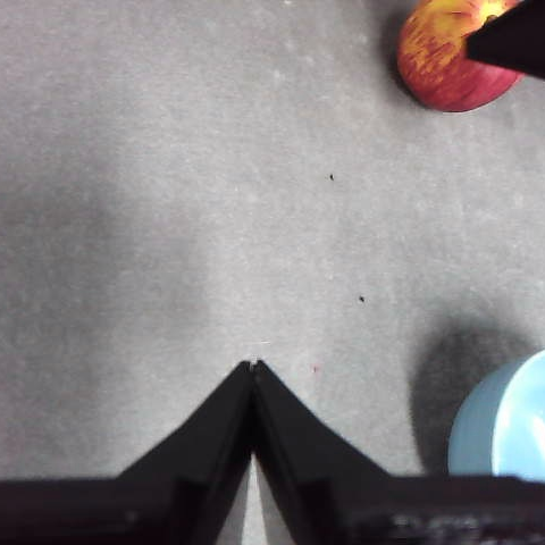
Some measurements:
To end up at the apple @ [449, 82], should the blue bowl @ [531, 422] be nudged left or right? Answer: left
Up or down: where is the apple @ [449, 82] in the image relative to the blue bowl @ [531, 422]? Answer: up
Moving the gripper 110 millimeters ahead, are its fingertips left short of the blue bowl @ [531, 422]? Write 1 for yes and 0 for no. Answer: 1
